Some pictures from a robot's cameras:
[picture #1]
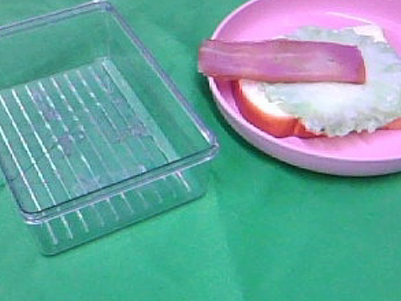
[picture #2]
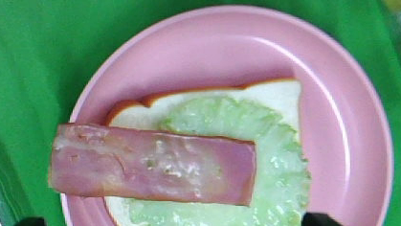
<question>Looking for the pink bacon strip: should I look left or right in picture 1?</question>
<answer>Right.</answer>
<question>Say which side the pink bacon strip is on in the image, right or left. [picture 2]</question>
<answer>Left.</answer>
